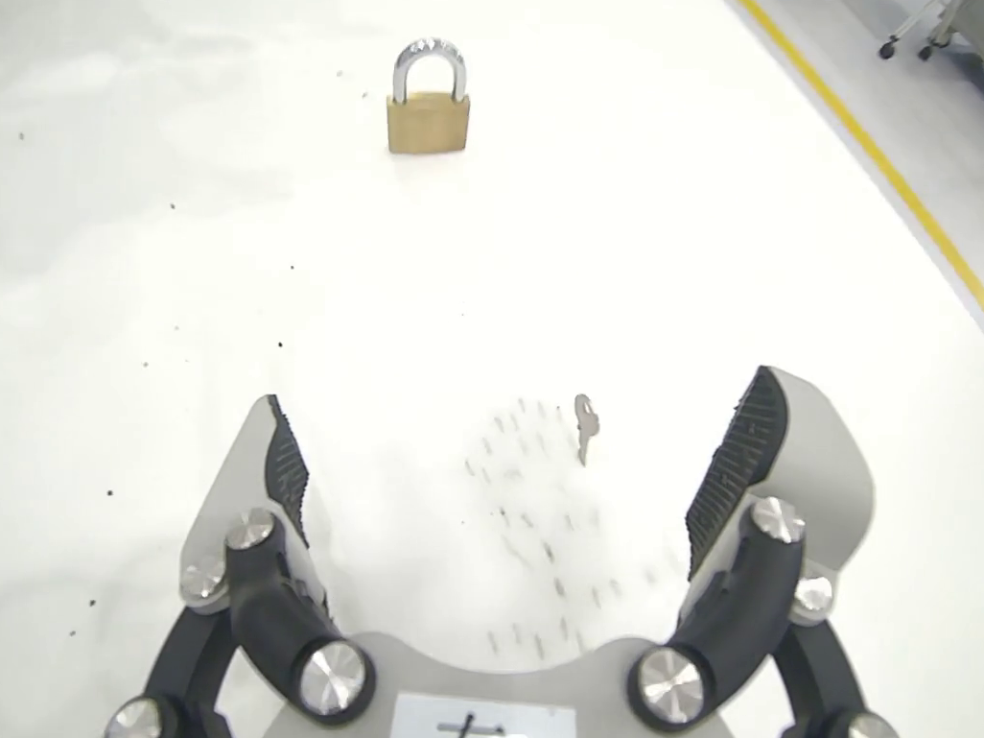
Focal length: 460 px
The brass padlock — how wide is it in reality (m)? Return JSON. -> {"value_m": 0.043}
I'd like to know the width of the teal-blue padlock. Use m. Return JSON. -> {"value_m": null}
